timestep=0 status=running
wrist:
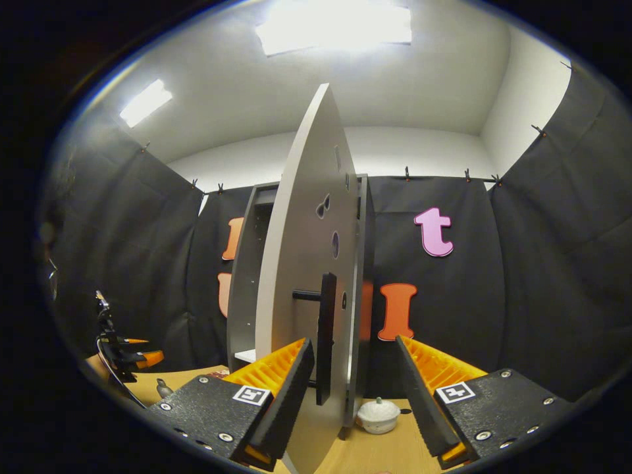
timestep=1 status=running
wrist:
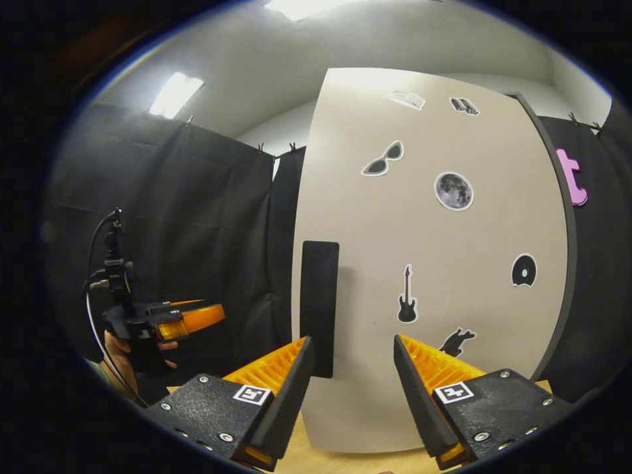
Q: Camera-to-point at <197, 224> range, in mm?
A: 924 mm
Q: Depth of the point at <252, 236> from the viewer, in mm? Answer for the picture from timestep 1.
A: 813 mm
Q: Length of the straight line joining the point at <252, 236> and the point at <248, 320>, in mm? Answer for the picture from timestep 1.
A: 387 mm
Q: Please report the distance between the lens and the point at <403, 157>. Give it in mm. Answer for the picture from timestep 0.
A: 1750 mm
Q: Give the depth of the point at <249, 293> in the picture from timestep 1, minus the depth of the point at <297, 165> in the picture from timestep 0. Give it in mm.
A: 560 mm
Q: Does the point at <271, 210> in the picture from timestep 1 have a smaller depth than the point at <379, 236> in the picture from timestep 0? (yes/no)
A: yes
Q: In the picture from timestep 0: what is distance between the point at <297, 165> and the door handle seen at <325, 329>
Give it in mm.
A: 184 mm
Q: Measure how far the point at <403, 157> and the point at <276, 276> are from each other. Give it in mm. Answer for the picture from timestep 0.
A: 2008 mm
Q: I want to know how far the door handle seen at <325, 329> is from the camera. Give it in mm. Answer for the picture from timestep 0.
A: 162 mm
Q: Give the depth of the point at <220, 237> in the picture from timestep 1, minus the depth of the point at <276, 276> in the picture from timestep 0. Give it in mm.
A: 719 mm
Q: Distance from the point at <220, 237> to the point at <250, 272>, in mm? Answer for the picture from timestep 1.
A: 252 mm
